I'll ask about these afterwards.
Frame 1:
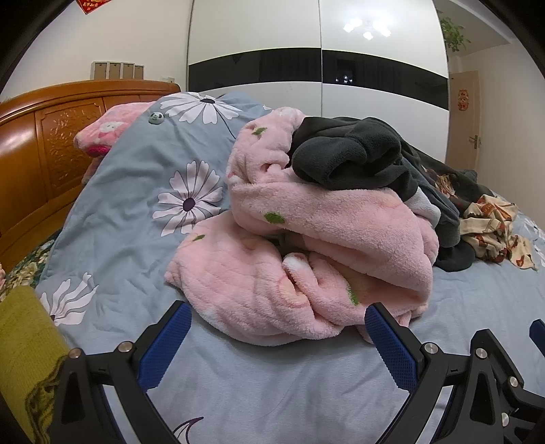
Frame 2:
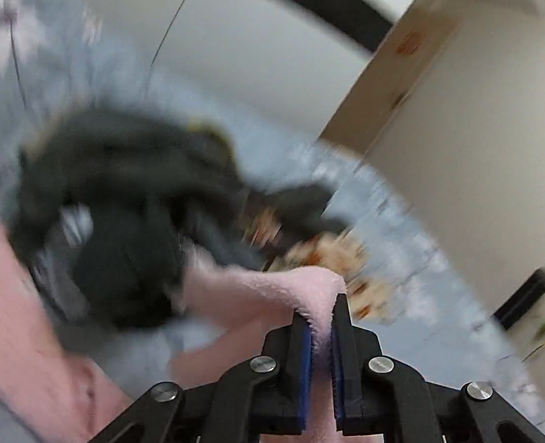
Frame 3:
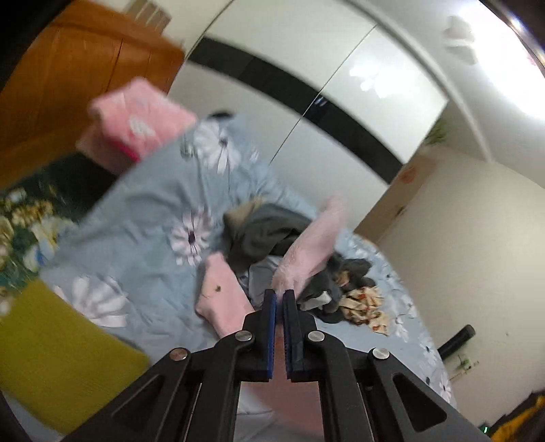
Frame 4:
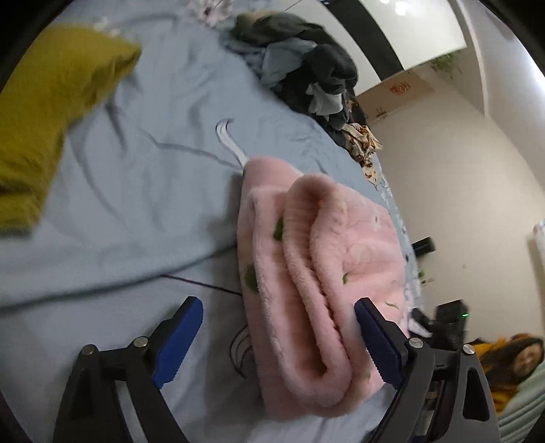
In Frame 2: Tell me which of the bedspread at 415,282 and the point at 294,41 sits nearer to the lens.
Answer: bedspread at 415,282
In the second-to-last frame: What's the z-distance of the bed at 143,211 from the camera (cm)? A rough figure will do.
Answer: 39
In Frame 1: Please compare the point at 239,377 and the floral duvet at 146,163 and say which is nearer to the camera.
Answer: point at 239,377
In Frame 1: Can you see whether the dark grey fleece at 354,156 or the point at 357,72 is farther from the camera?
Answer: point at 357,72
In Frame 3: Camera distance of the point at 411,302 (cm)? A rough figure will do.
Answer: 110
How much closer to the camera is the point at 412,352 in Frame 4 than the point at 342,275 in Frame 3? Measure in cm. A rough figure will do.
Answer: 60
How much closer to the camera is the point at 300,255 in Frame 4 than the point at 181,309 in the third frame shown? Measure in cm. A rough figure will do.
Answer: 25
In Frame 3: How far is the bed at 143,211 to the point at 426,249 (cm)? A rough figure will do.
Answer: 285
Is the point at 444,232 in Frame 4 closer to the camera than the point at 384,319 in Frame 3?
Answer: Nope
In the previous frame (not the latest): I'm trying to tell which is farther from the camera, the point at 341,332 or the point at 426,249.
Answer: point at 426,249
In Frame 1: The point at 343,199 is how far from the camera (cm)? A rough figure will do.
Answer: 15
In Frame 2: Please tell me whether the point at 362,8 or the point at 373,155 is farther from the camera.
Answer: point at 373,155
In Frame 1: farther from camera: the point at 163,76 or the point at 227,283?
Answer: point at 163,76
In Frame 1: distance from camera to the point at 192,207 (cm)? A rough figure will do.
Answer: 35
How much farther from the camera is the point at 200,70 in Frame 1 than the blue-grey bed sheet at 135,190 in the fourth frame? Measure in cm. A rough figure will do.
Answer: 112
